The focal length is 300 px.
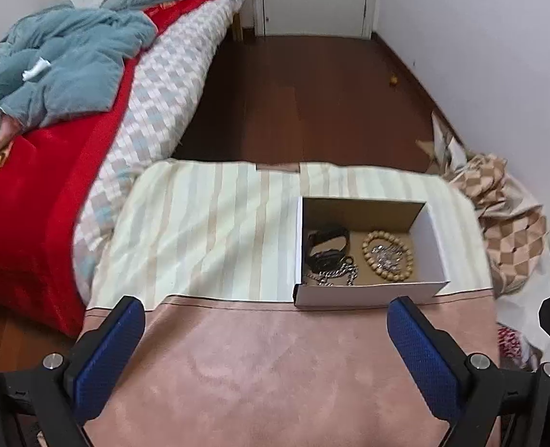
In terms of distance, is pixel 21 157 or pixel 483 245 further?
pixel 21 157

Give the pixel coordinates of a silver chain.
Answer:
(334, 274)

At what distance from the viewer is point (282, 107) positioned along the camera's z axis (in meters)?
1.34

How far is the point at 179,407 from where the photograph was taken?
27.7cm

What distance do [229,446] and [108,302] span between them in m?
0.24

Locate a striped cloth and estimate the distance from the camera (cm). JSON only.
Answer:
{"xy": [204, 232], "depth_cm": 40.7}

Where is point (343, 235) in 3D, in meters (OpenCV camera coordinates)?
(0.095, 0.017, 0.404)

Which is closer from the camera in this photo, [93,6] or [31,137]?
[31,137]

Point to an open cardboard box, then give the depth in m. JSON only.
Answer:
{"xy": [368, 298], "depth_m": 0.323}

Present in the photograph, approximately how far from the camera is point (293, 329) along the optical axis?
0.34 metres

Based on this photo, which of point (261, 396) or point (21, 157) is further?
point (21, 157)

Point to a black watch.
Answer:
(326,242)

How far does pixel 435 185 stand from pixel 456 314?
226mm

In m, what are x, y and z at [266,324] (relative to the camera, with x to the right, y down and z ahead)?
(-0.010, 0.120, 0.340)

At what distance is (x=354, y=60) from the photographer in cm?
168.3

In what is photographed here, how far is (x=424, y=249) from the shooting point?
0.36 metres

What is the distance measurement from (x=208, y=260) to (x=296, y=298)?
0.390 ft

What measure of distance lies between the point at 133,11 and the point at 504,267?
1.34 meters

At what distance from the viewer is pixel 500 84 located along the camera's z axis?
76.3 cm

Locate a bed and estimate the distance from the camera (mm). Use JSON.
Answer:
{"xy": [21, 155], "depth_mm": 453}

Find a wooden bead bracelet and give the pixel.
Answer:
(387, 256)

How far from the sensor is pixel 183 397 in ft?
0.93

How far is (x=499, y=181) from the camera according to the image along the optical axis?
2.159 ft
